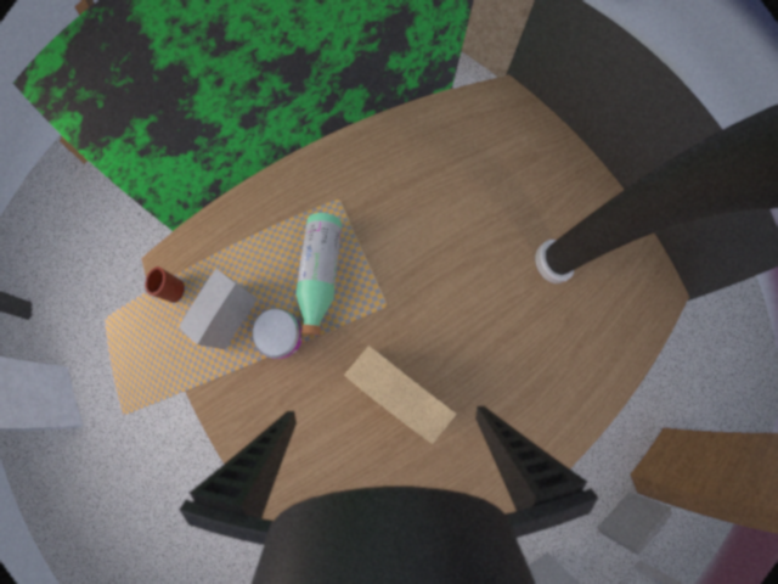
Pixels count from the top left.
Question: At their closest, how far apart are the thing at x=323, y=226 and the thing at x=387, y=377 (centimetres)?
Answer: 8 centimetres.

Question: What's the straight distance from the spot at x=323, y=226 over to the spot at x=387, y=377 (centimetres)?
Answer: 27 centimetres.

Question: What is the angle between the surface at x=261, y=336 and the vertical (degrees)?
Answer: 90°.

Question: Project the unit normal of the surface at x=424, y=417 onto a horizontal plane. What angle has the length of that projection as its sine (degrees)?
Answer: 0°.

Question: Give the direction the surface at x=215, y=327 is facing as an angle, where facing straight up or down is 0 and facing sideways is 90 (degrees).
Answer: 89°.

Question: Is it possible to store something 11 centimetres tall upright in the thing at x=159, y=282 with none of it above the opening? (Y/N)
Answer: N.

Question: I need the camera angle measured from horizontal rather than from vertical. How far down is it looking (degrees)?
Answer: 75°.

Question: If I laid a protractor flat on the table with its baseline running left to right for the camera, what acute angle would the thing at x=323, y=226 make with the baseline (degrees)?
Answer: 87°.

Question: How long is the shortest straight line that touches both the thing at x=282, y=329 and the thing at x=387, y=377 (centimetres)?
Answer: 10 centimetres.

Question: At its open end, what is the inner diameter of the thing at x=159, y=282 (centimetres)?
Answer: 5 centimetres.

